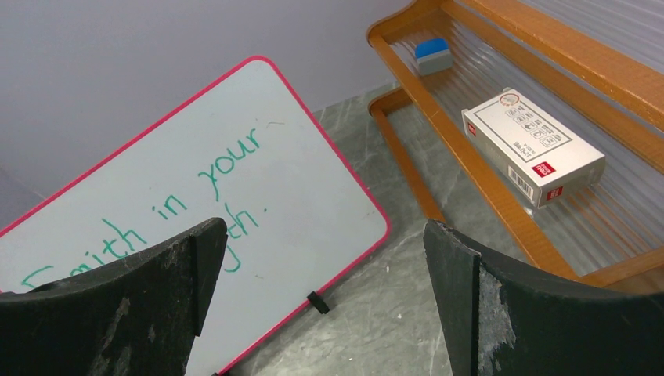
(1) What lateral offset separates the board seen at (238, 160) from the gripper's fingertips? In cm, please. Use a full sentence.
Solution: Seen from the wrist camera, the board seen at (238, 160) is offset from the fingertips by 12.0 centimeters left.
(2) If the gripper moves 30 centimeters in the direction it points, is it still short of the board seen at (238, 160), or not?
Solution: No.
